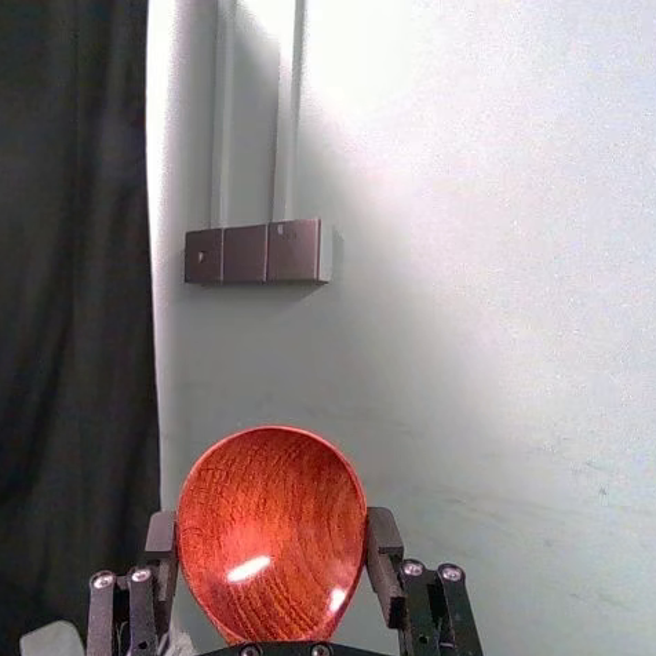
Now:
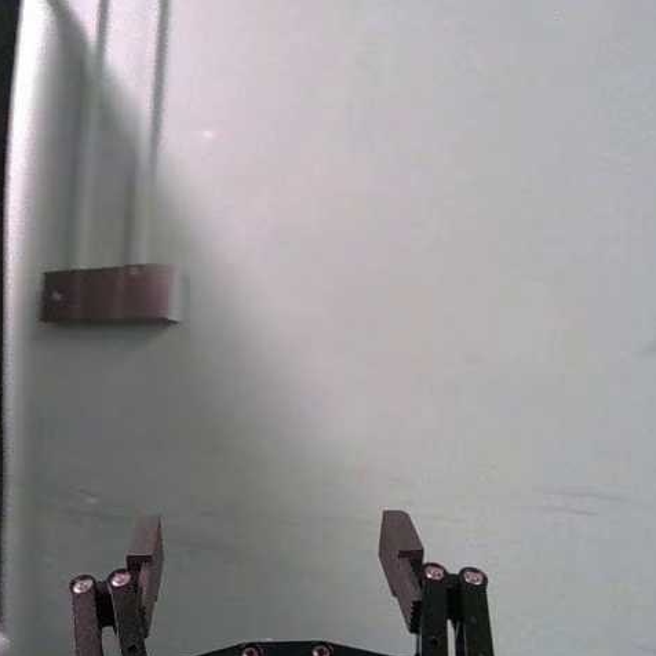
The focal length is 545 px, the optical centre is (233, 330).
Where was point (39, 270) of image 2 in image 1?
[183, 231]
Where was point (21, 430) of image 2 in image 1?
[169, 389]
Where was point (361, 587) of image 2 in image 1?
[542, 577]
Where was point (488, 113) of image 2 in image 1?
out of view
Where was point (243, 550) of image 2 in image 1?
[402, 524]
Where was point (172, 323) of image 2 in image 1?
[322, 283]
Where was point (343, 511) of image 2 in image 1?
[521, 494]
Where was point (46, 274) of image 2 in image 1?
[189, 234]
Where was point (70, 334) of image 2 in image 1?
[214, 294]
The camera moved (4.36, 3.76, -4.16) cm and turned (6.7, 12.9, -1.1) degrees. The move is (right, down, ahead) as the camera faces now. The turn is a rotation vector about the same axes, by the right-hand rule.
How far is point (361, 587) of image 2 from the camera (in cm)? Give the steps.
Same point in image 1: (542, 577)
Lens distortion: small
Without the rotation = (542, 577) rotated by (-6.7, -12.9, 1.1) degrees = (404, 635)
Disparity in y = 635 - 587 = 48 px
Pixels from centre = 635 - 330 = 305 px
Depth = (focal length * move down - pixels from centre * move ahead) / disparity = (545 * 3.76 - 305 * (-4.16)) / 48 = (2049.2 - (-1268.8)) / 48 = 3318 / 48 = 69.1 cm
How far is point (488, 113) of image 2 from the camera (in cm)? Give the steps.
Same point in image 1: out of view, so can't triangulate
Depth by eye: about 66.9 cm
